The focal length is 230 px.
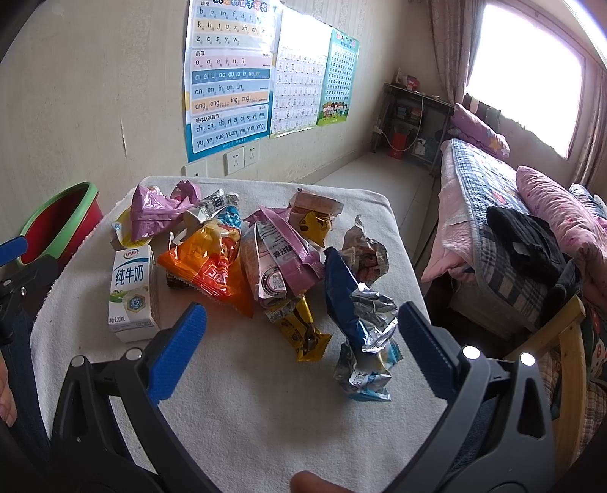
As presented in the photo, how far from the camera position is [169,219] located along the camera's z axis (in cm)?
28.4

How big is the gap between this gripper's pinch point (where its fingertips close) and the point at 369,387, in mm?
105

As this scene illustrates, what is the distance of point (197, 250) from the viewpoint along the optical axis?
223 millimetres

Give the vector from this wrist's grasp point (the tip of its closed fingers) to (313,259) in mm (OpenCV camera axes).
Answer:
(12, -13, 137)

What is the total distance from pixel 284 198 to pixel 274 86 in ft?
2.08

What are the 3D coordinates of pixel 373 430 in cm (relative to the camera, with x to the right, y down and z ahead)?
(6.6, 17.8, 15.4)

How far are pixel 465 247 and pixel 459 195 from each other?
12.38 inches

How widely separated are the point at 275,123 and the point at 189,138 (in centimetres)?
41.4

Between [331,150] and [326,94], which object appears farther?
[331,150]

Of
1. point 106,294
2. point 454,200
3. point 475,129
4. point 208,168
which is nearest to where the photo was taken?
point 106,294

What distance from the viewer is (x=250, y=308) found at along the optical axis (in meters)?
0.24

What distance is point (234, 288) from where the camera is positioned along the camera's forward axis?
222mm

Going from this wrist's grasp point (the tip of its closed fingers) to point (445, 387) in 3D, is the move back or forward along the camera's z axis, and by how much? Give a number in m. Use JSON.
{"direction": "back", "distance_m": 0.073}

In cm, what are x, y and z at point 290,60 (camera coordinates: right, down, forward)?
(-4.6, -72.8, 75.4)

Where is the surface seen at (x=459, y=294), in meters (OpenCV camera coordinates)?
(0.315, 0.112, 0.380)

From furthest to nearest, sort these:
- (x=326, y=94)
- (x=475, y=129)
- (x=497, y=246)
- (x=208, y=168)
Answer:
(x=475, y=129) → (x=326, y=94) → (x=208, y=168) → (x=497, y=246)

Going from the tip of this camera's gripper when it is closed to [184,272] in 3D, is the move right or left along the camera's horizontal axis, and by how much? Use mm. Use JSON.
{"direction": "left", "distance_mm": 111}

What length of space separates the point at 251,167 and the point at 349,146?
41.66 inches

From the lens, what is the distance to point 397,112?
2.02 m

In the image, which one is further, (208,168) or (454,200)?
(208,168)

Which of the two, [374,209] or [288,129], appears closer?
[374,209]

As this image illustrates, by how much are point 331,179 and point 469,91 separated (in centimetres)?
186.9

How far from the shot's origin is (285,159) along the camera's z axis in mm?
1088

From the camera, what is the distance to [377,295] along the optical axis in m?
0.22

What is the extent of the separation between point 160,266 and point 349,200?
0.35 m

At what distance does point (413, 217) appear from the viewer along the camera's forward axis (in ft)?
4.29

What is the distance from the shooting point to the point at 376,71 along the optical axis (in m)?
1.47
